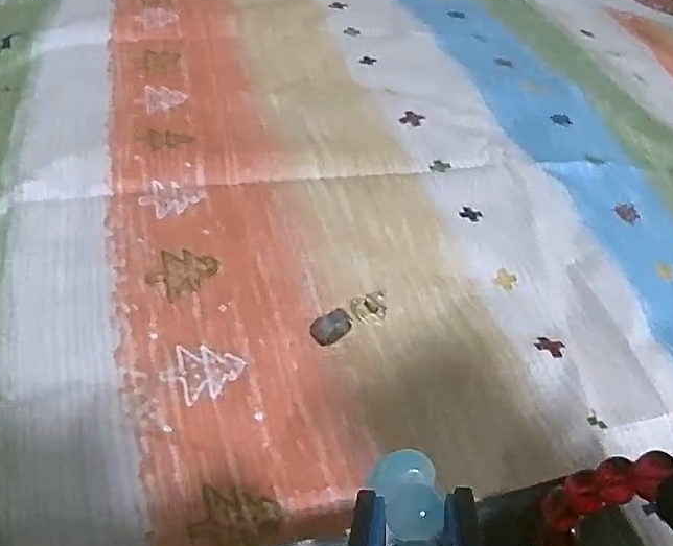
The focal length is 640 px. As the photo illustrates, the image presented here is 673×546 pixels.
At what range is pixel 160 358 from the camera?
1.021 ft

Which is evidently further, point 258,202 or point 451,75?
point 451,75

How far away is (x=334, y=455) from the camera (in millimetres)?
285

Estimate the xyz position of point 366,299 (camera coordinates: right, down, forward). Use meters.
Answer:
(0.017, 0.015, 0.359)

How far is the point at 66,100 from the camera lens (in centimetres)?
46.6

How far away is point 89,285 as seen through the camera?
0.34 metres

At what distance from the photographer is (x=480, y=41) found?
642 millimetres

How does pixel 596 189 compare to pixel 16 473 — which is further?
pixel 596 189

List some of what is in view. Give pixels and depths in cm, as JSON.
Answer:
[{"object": "striped mat", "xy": [296, 188], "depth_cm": 42.1}]

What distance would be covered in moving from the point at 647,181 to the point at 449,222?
0.21 m

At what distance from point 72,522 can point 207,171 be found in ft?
0.82

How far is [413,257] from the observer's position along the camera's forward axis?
0.39 meters

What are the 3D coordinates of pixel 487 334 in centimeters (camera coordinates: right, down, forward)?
(8.5, 3.4, 35.2)

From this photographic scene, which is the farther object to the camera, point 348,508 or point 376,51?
point 376,51

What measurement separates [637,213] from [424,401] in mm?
269

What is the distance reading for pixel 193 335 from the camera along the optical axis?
0.33 metres

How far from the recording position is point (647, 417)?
12.41 inches

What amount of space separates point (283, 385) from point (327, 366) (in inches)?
1.01
